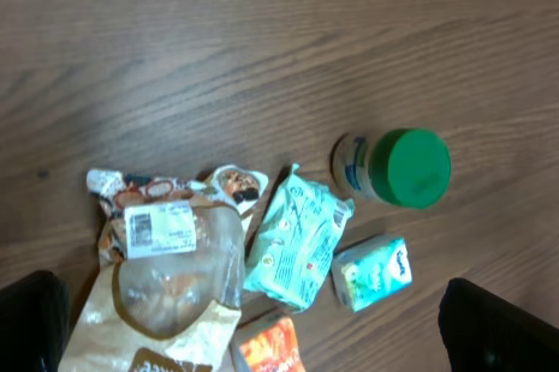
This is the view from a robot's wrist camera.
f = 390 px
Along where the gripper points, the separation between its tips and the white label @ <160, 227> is 6.2 inches.
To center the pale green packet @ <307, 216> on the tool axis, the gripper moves 2.0 inches to the right and 5.1 inches down.
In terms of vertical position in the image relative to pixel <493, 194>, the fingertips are further down.
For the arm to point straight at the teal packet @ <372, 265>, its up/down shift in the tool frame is 7.3 inches down.
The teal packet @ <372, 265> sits 12.1 inches from the gripper's fingertips.
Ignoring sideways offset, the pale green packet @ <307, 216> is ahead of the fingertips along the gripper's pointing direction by 8.6 inches.
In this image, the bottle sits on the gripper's right.
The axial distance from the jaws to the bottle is 7.9 inches.
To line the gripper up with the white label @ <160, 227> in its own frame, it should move 2.5 inches to the left and 3.7 inches down.
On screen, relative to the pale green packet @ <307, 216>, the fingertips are lower.
